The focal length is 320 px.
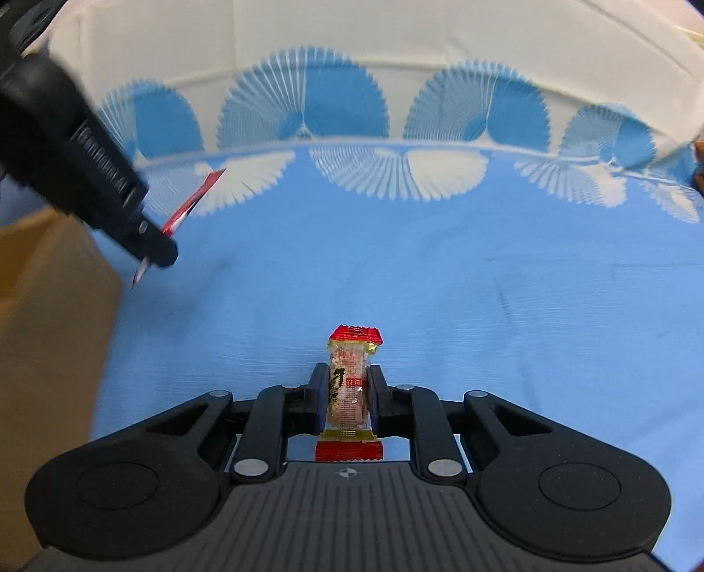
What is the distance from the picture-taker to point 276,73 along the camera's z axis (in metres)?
0.403

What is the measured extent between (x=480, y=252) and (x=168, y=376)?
32.3cm

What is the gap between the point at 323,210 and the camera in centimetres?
38.2

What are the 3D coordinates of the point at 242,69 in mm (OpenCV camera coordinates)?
(-158, -336, 392)

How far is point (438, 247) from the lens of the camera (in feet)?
1.089

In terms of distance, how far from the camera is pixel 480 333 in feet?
0.853

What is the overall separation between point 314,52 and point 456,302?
0.401 meters

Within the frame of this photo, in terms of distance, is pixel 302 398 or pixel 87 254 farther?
pixel 87 254

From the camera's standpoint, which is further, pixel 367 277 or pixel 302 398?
pixel 367 277

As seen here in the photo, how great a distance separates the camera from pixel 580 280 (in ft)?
0.943

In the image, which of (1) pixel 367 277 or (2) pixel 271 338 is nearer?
(2) pixel 271 338

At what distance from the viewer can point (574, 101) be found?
1.322 feet

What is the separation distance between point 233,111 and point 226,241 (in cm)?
23.8

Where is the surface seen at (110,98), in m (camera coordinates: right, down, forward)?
(-0.405, -0.334, 0.377)

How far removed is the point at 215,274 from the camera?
0.324m

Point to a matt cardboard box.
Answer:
(49,343)

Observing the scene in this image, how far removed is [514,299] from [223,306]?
0.894 ft

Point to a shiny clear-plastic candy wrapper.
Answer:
(350, 387)

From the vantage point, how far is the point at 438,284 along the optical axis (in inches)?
11.78
